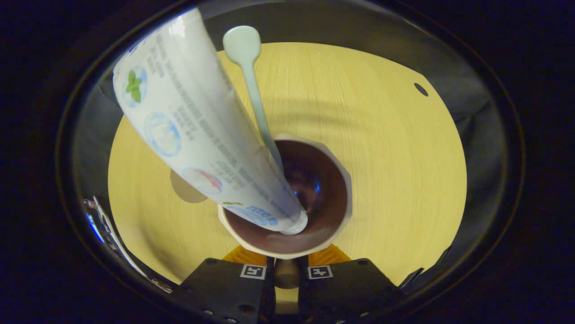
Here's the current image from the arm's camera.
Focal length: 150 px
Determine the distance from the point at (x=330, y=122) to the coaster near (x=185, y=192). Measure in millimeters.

Approximately 245 millimetres.

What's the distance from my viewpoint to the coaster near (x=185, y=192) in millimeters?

Approximately 184 millimetres.

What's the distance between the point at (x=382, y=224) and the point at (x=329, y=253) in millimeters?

Approximately 145 millimetres.

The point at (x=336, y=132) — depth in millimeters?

Approximately 192 millimetres.

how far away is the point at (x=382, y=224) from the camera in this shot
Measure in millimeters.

Approximately 175 millimetres.

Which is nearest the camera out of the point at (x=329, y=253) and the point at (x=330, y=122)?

The point at (x=329, y=253).

